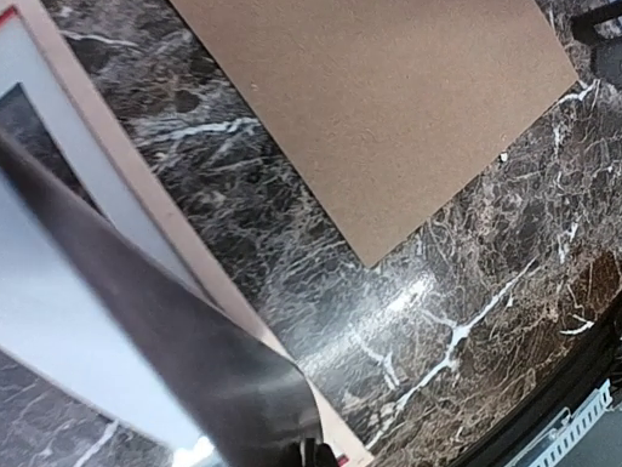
The spot at pixel (x=586, y=221) is at a depth of 14 inches.
In this photo, of the spot at pixel (x=571, y=24) and the spot at pixel (x=417, y=453), the more distant one is the spot at pixel (x=417, y=453).
In the real scene, the spot at pixel (x=571, y=24) and the spot at pixel (x=444, y=199) are separated by 6 inches, point to point.
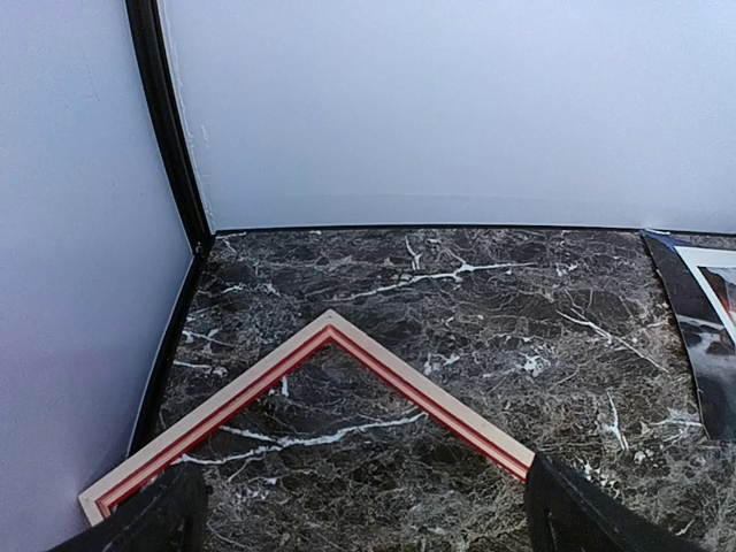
The spot at pixel (x=124, y=158) is at a depth of 15 inches.
In this photo, of the spot at pixel (x=450, y=503) and the spot at pixel (x=437, y=197), the more distant one is the spot at pixel (x=437, y=197).
In the real scene, the spot at pixel (x=437, y=197) and the spot at pixel (x=124, y=158) are separated by 17 inches, point to point.
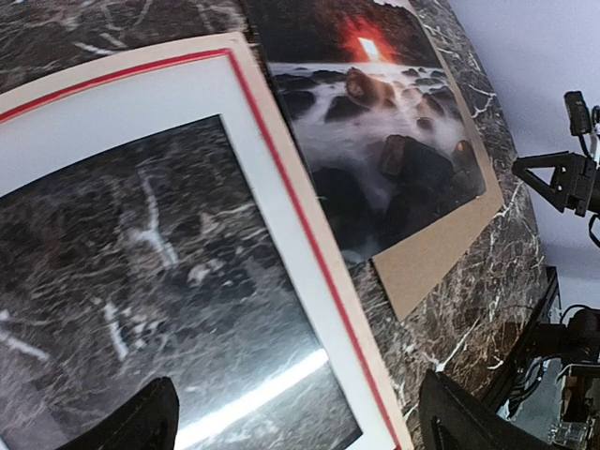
The spot at pixel (x=160, y=325) is at a depth of 8 inches.
In this photo, of the spot at pixel (x=125, y=77) and the spot at pixel (x=421, y=343), the more distant one is the spot at pixel (x=421, y=343).
In the real scene, the spot at pixel (x=421, y=343) and the spot at pixel (x=125, y=77) are separated by 15 inches, point to point.
